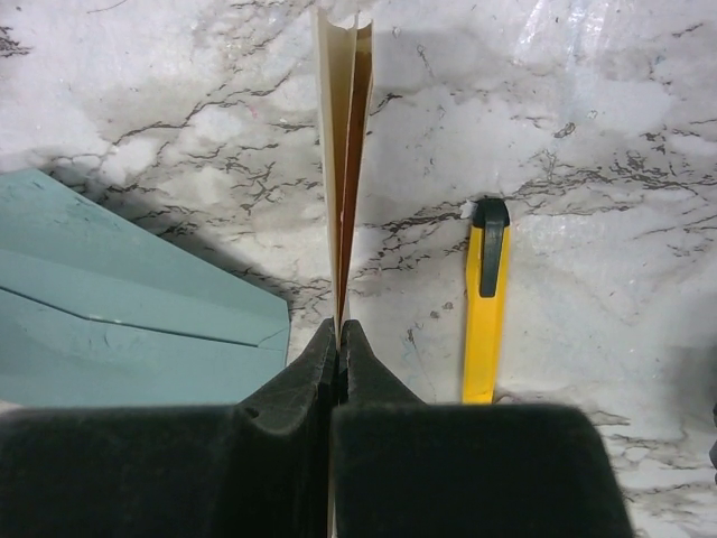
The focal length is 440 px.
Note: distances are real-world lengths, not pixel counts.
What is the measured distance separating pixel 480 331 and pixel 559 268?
4.2 centimetres

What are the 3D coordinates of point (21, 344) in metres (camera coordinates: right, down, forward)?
(-0.197, 0.042, 0.252)

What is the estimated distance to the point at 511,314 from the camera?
0.632ft

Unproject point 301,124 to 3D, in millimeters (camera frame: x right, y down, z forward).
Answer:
(-24, -58, 172)

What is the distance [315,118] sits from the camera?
6.68 inches

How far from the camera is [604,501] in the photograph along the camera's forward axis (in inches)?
1.16

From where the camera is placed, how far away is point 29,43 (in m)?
0.175

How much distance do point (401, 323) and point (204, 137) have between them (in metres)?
0.117

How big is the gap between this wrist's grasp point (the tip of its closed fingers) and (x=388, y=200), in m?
0.060

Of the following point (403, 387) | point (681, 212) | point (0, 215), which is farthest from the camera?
point (0, 215)

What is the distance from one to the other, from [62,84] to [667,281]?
261mm

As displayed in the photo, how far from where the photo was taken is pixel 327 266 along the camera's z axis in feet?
0.646

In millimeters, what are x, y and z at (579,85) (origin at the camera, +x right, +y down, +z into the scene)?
(75, -65, 150)

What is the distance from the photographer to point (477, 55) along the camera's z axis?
15.2 centimetres

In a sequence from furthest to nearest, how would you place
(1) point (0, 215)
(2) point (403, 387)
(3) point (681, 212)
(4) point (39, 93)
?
(1) point (0, 215)
(4) point (39, 93)
(3) point (681, 212)
(2) point (403, 387)

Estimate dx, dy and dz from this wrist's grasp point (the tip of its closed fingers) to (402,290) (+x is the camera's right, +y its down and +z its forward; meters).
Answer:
(0.024, -0.011, 0.047)

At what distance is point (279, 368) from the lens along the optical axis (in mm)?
227

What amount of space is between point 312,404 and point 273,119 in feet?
0.421

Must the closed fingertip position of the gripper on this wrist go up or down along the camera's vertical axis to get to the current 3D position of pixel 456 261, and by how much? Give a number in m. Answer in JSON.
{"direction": "up", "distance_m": 0.024}

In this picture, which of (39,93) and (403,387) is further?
(39,93)

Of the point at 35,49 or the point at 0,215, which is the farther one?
the point at 0,215

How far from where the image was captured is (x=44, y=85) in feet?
0.595

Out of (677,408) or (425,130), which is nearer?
(425,130)

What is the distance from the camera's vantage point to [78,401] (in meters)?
0.263

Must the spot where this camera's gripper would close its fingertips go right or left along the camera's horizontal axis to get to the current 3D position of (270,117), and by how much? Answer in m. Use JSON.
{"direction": "left", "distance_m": 0.030}

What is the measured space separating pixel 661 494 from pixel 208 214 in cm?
26.5

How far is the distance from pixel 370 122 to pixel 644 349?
0.152m
